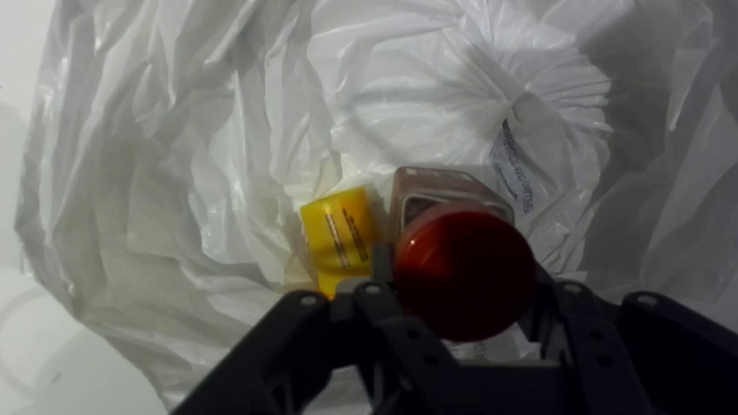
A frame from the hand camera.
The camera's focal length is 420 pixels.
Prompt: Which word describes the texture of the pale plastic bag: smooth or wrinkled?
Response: Wrinkled

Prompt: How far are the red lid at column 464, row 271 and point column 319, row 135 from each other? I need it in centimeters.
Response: Taking depth into account, the red lid at column 464, row 271 and point column 319, row 135 are 13.3 centimetres apart.

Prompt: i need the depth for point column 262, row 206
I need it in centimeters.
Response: Looking through the camera, point column 262, row 206 is about 23.8 centimetres away.

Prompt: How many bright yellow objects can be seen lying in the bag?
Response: There is one bright yellow object in the bag.

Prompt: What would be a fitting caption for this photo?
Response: A black gripper holds a red-topped container above a bag with a yellow item inside.

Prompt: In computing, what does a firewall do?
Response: A firewall monitors network traffic and blocks connections that break its security rules.

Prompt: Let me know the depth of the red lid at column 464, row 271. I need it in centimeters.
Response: From the lens, the red lid at column 464, row 271 is about 13.2 centimetres away.

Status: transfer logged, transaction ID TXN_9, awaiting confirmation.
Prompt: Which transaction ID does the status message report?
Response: Transaction ID TXN_9

